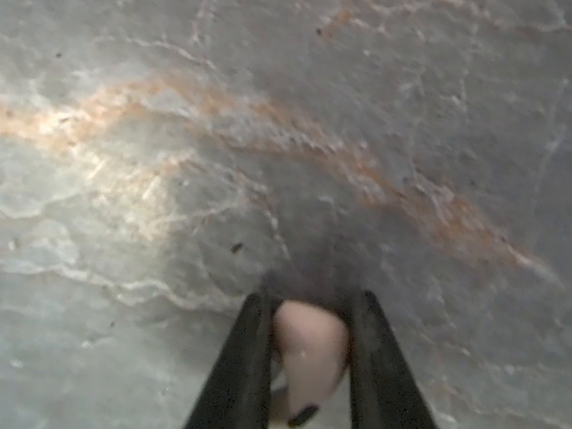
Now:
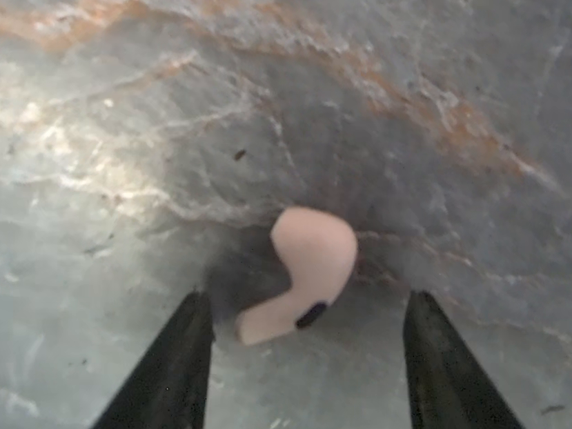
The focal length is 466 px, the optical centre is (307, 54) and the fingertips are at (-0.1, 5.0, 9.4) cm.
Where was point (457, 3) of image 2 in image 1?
[450, 101]
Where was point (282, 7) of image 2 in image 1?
[277, 107]
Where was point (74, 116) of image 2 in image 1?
[75, 211]
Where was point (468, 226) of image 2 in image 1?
[465, 317]
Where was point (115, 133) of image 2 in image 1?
[115, 227]
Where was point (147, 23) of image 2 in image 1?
[145, 123]
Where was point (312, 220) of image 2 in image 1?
[308, 311]
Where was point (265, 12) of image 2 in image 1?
[260, 112]
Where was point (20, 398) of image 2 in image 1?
out of view
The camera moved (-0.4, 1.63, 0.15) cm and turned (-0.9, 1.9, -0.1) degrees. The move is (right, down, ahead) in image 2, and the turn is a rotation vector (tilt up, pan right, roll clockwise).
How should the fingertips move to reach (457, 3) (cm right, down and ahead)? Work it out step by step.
Match in image 1: (450, 101)
Lens distortion: small
Without the rotation = (450, 101) rotated by (0.9, -1.9, 0.1) degrees = (433, 93)
Shift in y = 93 - 3 = 90 px
Pixels from centre = 93 - 54 = 39 px
Depth = (focal length * move down - pixels from centre * move ahead) / shift = (466 * 1.63 - 39 * 0.15) / 90 = (759.58 - 5.85) / 90 = 753.73 / 90 = 8.4 cm
Right of the camera = (x - centre x) * depth / focal length = (457 - 307) * 8.4 / 466 = 2.7 cm
Down from the camera = (y - centre y) * depth / focal length = (3 - 54) * 8.4 / 466 = -0.9 cm
Offset = (right, down, depth) - fingertips = (2.7, -0.9, 8.4) - (-0.1, 5.0, 9.4) = (2.8, -5.9, -1.0) cm
Between the fingers? no
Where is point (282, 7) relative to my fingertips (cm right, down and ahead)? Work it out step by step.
Match in image 1: (277, 107)
Lens distortion: small
Without the rotation = (277, 107) rotated by (0.9, -1.9, 0.1) degrees = (261, 100)
Shift in y = 100 - 7 = 93 px
Pixels from centre = 100 - 54 = 46 px
Depth = (focal length * move down - pixels from centre * move ahead) / shift = (466 * 1.63 - 46 * 0.15) / 93 = (759.58 - 6.9) / 93 = 752.68 / 93 = 8.1 cm
Right of the camera = (x - centre x) * depth / focal length = (282 - 307) * 8.1 / 466 = -0.4 cm
Down from the camera = (y - centre y) * depth / focal length = (7 - 54) * 8.1 / 466 = -0.8 cm
Offset = (right, down, depth) - fingertips = (-0.4, -0.8, 8.1) - (-0.1, 5.0, 9.4) = (-0.3, -5.8, -1.3) cm
Between the fingers? no
